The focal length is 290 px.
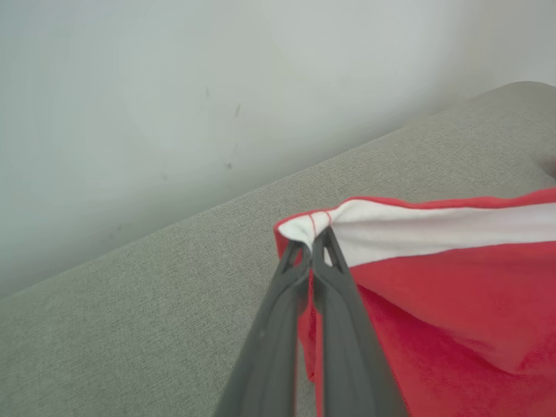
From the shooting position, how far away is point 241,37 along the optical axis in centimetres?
28.7

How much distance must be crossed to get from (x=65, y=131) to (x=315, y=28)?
0.280 metres

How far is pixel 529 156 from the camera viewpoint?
0.302m

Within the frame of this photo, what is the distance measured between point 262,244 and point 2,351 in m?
0.202

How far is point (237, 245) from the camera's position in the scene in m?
0.251

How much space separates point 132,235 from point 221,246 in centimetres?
22.8

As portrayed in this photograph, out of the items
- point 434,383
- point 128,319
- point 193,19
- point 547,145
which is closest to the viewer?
point 434,383

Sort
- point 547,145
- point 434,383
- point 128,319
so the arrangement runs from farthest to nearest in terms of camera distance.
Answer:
point 547,145
point 128,319
point 434,383

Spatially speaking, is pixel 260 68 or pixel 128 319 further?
pixel 260 68

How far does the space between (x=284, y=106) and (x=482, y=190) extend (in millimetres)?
255

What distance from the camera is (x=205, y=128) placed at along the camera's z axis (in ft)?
1.140

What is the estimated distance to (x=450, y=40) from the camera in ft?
1.332

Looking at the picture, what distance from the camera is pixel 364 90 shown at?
40.8 centimetres

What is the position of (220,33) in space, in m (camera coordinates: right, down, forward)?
(-0.057, -0.173, 0.276)

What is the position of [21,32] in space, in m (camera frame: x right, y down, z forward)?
(-0.197, -0.135, 0.218)

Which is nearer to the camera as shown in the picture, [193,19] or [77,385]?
[77,385]

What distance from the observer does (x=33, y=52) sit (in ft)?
0.755

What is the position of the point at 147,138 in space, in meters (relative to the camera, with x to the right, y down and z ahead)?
(-0.145, -0.078, 0.325)

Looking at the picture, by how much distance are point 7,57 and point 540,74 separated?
3.147ft

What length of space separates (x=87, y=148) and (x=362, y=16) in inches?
13.49

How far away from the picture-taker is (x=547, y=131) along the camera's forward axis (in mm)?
333

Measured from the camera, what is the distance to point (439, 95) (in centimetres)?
49.6

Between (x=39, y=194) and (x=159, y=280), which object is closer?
(x=159, y=280)
